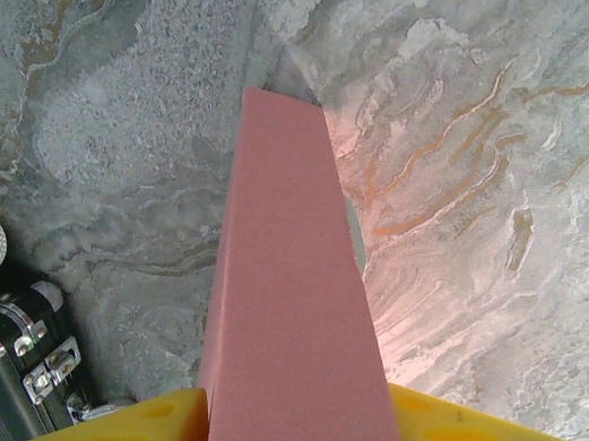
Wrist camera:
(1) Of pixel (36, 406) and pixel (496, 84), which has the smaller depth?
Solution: pixel (496, 84)
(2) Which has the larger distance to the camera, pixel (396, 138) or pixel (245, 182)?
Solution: pixel (396, 138)
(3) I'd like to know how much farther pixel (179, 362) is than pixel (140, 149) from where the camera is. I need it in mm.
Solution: 78 mm
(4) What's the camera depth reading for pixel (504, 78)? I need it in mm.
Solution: 129 mm
